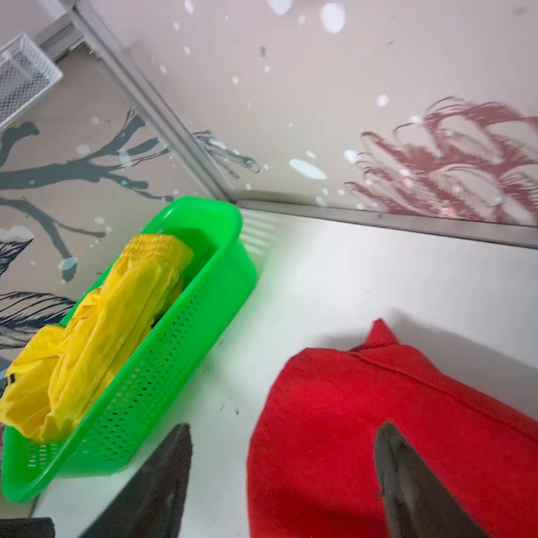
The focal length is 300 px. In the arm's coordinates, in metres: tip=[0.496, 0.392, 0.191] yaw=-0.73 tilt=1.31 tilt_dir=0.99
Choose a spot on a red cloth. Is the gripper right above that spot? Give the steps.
Red cloth: at (529, 483)
Spot straight below the gripper: (409, 522)
Offset right in the image ≈ 0.073 m
Offset up in the image ≈ 0.006 m
Image right, in the arm's axes = (cos(yaw), sin(yaw)) = (cos(-0.73), sin(-0.73)) = (0.745, -0.667)
Image up, in the arm's axes = (-sin(yaw), cos(yaw)) = (0.667, 0.745)
Move = offset right × image right + offset up × image up = 0.073 × (0.745, -0.667) + 0.006 × (0.667, 0.745) = (0.058, -0.044) m
Target = tip + move = (0.496, 0.392) + (0.058, -0.044) = (0.554, 0.348) m
Distance to move = √(0.058² + (-0.044)²) = 0.073 m
Lined up (within 0.02 m)? 0.073 ≥ 0.02, so no
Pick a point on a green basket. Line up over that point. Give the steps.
Green basket: at (110, 434)
Spot straight below the gripper: (409, 522)
Offset right in the image ≈ -0.287 m
Offset up in the image ≈ 0.085 m
Image right, in the arm's axes = (cos(yaw), sin(yaw)) = (cos(-0.73), sin(-0.73)) = (0.745, -0.667)
Image up, in the arm's axes = (-sin(yaw), cos(yaw)) = (0.667, 0.745)
Move = offset right × image right + offset up × image up = -0.287 × (0.745, -0.667) + 0.085 × (0.667, 0.745) = (-0.157, 0.255) m
Target = tip + move = (0.496, 0.392) + (-0.157, 0.255) = (0.339, 0.647) m
Distance to move = √((-0.157)² + 0.255²) = 0.299 m
Lined up to begin with (within 0.02 m)? 0.299 ≥ 0.02, so no
